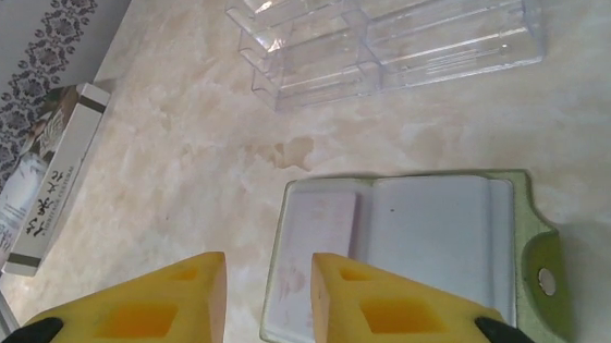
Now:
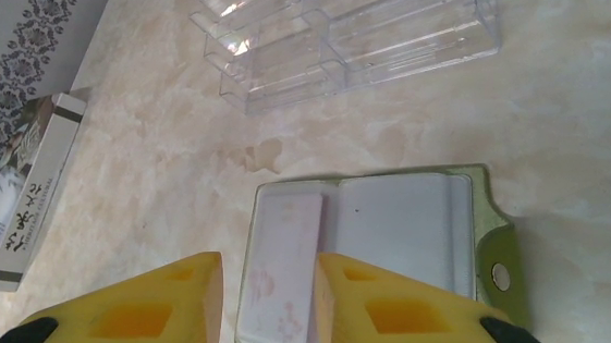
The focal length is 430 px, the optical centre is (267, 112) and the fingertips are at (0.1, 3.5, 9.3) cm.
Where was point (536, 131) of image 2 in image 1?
[582, 139]
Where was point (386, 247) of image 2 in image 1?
[422, 248]
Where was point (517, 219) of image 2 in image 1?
[561, 226]
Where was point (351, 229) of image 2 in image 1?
[385, 228]
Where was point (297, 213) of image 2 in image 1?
[329, 211]
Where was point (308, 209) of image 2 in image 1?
[341, 207]
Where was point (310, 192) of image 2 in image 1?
[343, 190]
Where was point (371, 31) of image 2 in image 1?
[411, 33]
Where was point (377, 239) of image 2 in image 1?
[413, 239]
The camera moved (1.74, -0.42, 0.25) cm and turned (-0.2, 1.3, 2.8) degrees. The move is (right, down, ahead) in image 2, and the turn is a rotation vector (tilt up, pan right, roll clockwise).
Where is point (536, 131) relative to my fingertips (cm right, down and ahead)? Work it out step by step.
In image 1: (582, 139)
Lens distortion: small
Corrected for the turn = (582, 139) rotated by (0.2, -1.3, -2.8) degrees = (568, 122)
Disparity in x = 568 - 536 = 32 px
Pixels from centre = 568 - 267 = 301 px
Depth = (focal length × move right - pixels from centre × move ahead) / disparity = (430 × 1.74 - 301 × 0.25) / 32 = (748.2 - 75.25) / 32 = 672.95 / 32 = 21.0 cm
Right of the camera ≈ 13.3 cm
Down from the camera ≈ 0.9 cm
Offset = (right, down, depth) - fingertips = (13.3, 0.9, 21.0) - (0.1, 3.5, 9.3) = (13.2, -2.6, 11.7) cm
Between the fingers? no
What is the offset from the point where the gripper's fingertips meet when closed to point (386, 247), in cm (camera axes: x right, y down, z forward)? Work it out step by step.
In image 1: (422, 248)
Lens distortion: small
Corrected for the turn = (422, 248) rotated by (0.2, -1.3, -2.8) degrees = (417, 238)
Disparity in x = 417 - 386 = 31 px
Pixels from centre = 417 - 267 = 150 px
Depth = (focal length × move right - pixels from centre × move ahead) / disparity = (430 × 1.74 - 150 × 0.25) / 31 = (748.2 - 37.5) / 31 = 710.7 / 31 = 22.9 cm
Right of the camera = (x - centre x) × depth / focal length = (386 - 267) × 22.9 / 430 = 6.3 cm
Down from the camera = (y - centre y) × depth / focal length = (247 - 112) × 22.9 / 430 = 7.2 cm
Offset = (right, down, depth) - fingertips = (6.3, 7.2, 22.9) - (0.1, 3.5, 9.3) = (6.2, 3.7, 13.6) cm
Between the fingers? no
